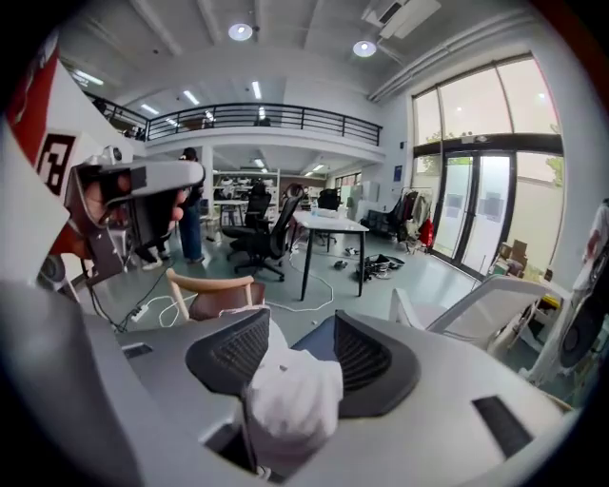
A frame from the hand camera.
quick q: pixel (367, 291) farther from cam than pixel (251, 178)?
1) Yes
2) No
2)
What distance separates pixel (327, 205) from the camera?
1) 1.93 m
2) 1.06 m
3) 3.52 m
3)
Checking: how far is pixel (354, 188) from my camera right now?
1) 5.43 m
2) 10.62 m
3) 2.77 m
1)
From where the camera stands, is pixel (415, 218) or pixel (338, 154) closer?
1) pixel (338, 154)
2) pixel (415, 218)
2)
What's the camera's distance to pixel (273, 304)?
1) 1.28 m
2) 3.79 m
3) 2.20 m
1)
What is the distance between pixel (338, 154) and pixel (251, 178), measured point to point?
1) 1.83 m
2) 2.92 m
2)
